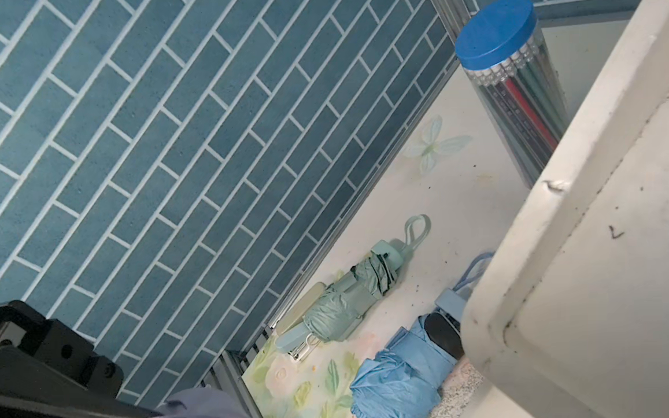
Prompt: How far away from the viewer does the spot at pixel (613, 195) sit? Answer in a sentence.
Response: I'd estimate 19.7 cm.

Prompt: How far back from the lens is the spot at pixel (572, 171)? Answer in a sentence.
Response: It's 19.3 cm away.

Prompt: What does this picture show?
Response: It shows folded umbrellas and a clear container of pencils on a floral-patterned surface, next to a blue brick-patterned wall and a white object with a raised rim.

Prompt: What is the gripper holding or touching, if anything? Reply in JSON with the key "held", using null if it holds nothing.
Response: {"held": null}

Prompt: The blue umbrella at (398, 389) or the spot at pixel (564, 14), which one's closer? Tell me briefly.
Response: The blue umbrella at (398, 389), I think.

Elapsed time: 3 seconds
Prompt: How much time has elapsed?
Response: 3 seconds

Prompt: For this image, determine the depth of the spot at pixel (177, 117). Tell me briefly.
Response: Depth: 58.0 cm.

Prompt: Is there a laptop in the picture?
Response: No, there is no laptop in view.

